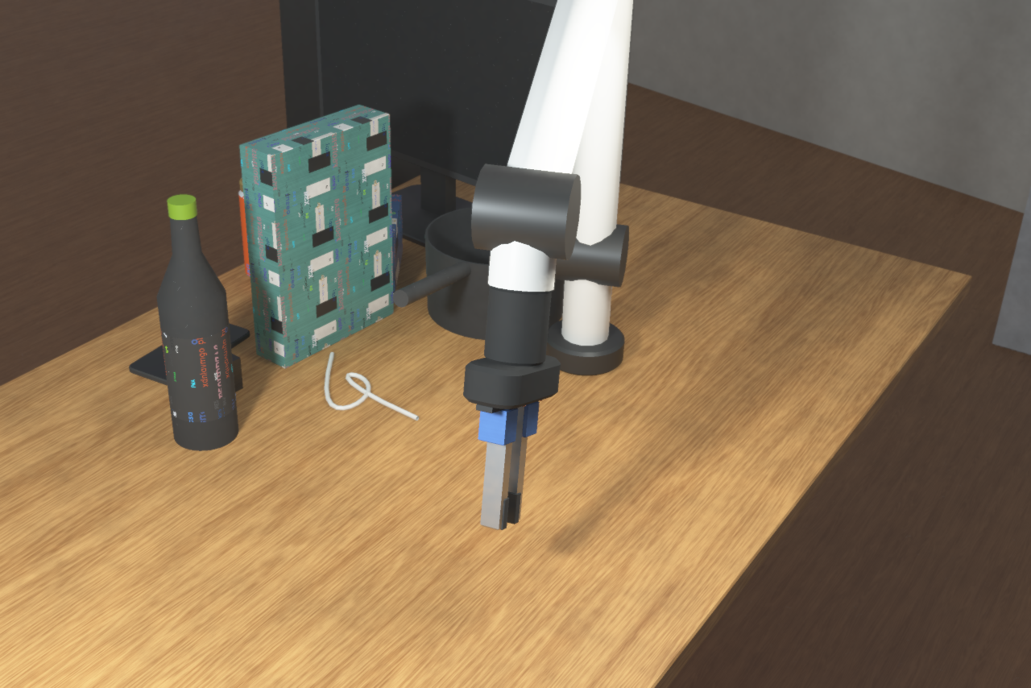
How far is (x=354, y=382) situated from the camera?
1625 mm

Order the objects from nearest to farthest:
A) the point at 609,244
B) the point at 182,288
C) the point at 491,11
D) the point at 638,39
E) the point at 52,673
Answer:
the point at 52,673, the point at 182,288, the point at 609,244, the point at 491,11, the point at 638,39

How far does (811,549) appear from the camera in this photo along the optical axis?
8.724ft

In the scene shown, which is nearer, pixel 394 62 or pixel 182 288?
pixel 182 288

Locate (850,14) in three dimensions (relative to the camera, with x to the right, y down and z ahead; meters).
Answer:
(1.178, -1.161, 4.486)

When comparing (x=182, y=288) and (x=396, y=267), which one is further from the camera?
(x=396, y=267)

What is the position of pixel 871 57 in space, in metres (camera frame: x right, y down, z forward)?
(1.251, -1.007, 4.481)

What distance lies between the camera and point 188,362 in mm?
1431

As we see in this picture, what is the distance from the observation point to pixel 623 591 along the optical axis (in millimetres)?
1296

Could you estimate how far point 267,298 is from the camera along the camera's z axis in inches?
63.99

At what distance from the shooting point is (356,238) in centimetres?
168.3

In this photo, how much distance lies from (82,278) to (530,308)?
276.1 cm

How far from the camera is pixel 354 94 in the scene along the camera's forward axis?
209.0cm

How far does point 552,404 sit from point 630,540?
0.28 meters

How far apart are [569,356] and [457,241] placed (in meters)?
0.30

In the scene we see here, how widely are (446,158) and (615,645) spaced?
0.99 metres

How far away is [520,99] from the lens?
6.092 feet
